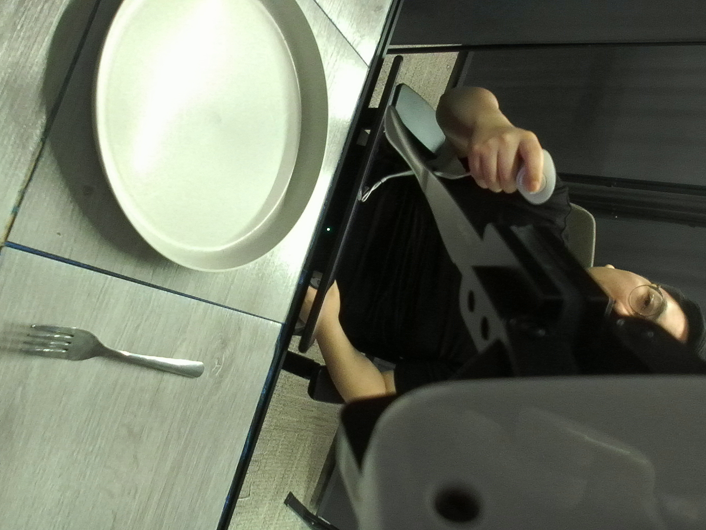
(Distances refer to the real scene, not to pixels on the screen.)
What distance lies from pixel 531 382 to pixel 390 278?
99.4cm

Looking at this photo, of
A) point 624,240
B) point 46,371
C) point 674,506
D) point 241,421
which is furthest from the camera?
point 624,240

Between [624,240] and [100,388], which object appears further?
[624,240]

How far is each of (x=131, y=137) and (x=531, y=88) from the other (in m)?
2.35

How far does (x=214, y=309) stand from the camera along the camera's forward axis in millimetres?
486

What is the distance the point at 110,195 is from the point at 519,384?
0.36 meters

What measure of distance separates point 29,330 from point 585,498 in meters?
0.37

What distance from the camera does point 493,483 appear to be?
0.227 ft

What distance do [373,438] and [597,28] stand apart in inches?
61.48

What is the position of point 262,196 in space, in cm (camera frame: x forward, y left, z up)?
(50.6, 8.8, 6.7)

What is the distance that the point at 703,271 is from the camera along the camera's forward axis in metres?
1.93

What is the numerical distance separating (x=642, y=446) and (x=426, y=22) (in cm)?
178.7

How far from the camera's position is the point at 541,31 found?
1.47 metres

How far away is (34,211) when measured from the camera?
331mm

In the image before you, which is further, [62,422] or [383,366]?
[383,366]

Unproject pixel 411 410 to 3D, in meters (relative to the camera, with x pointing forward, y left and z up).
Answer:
(0.079, -0.008, -0.021)

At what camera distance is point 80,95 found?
13.47 inches

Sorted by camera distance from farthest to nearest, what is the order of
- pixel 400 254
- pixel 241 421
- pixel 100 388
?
pixel 400 254 → pixel 241 421 → pixel 100 388

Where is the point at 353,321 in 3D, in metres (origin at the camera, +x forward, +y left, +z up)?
(1.097, 0.000, -0.117)

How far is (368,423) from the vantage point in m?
0.08

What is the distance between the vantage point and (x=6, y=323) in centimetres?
33.0

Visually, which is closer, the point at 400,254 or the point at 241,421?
the point at 241,421

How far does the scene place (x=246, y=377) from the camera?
543 millimetres
